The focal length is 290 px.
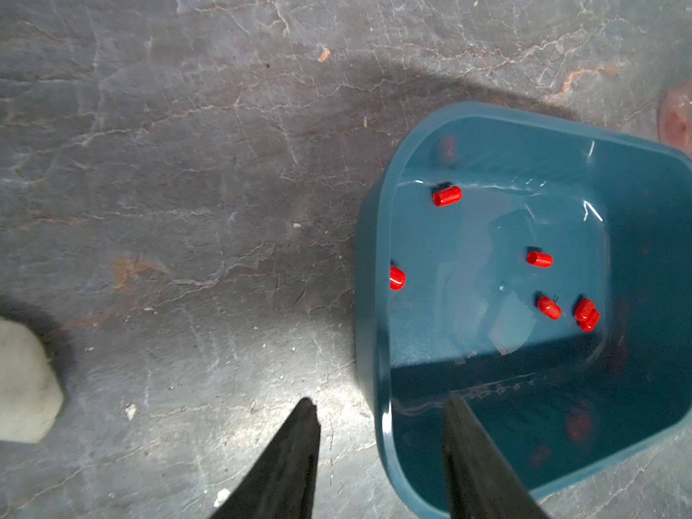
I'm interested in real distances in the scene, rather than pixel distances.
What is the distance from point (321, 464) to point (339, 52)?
0.216m

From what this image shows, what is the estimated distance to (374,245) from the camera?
0.104 metres

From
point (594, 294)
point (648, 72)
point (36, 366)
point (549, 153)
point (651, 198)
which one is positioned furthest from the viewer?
point (648, 72)

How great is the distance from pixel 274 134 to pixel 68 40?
0.085 m

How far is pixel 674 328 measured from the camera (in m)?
0.184

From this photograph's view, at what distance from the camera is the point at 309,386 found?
163 mm

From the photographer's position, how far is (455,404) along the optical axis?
0.087 metres

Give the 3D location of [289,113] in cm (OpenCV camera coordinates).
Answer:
(-2.9, -7.3, 15.6)

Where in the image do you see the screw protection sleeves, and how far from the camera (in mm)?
[539, 260], 196 mm

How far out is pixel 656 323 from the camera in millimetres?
193

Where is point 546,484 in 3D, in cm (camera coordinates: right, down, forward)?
(9.3, 9.8, 12.8)

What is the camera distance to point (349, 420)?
0.556 feet

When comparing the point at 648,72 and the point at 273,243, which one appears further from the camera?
the point at 648,72

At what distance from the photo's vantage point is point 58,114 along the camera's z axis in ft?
0.429

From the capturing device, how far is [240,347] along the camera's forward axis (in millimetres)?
153

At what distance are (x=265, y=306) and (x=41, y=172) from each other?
0.103m

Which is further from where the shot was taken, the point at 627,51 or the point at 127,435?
the point at 627,51

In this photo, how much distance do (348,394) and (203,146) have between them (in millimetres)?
144
